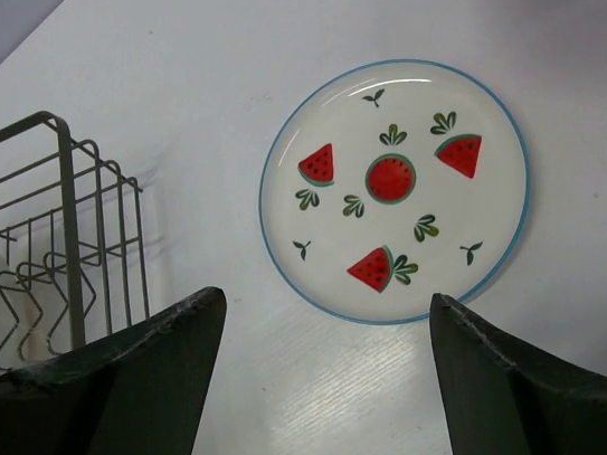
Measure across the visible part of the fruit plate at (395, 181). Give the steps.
Actual size ≈ 20.8 cm
Edge pixels: (266, 244), (521, 137)
Size in the image = √((521 − 266)² + (244 − 137)²) = 277 px
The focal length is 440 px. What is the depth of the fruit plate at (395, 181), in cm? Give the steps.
Depth = focal length × actual size / size in the image = 440 × 20.8 / 277 = 33.0 cm
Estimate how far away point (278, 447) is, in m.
0.34
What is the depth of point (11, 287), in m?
0.42
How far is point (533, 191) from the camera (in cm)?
31.0
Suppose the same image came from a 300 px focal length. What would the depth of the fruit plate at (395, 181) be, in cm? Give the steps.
Depth = focal length × actual size / size in the image = 300 × 20.8 / 277 = 22.5 cm
